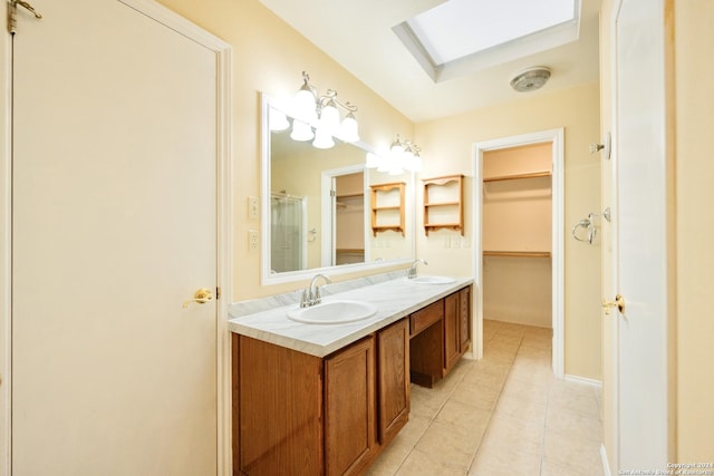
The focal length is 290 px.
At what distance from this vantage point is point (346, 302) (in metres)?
1.72

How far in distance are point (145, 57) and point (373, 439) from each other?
1924mm

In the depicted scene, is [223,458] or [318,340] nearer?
[318,340]

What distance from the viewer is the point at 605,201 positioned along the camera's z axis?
1495 millimetres

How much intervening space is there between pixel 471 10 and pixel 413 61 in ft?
1.48

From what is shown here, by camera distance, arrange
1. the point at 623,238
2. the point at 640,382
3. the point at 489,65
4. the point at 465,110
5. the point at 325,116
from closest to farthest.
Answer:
the point at 640,382
the point at 623,238
the point at 325,116
the point at 489,65
the point at 465,110

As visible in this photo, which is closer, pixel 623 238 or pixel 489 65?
pixel 623 238

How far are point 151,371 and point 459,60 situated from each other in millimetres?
2739

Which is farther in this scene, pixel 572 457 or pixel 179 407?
pixel 572 457

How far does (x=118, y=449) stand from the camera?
3.43ft

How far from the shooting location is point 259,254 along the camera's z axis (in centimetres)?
153

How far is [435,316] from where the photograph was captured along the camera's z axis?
2104 millimetres

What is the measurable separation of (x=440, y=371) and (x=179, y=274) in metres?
1.97

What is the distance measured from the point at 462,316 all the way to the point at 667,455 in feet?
6.73

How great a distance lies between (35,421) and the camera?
2.90ft

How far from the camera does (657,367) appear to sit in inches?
26.1

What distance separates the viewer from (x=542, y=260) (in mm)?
3775

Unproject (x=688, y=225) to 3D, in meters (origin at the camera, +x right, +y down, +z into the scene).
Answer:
(0.61, -0.02, 0.53)

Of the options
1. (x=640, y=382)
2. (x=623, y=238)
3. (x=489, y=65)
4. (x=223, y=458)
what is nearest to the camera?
(x=640, y=382)

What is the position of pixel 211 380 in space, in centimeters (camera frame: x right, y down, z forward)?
(-67, 66, 133)

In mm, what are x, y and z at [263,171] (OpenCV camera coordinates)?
(-500, -360, 1552)

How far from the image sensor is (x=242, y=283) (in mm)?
1453

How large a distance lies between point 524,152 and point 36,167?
4309mm
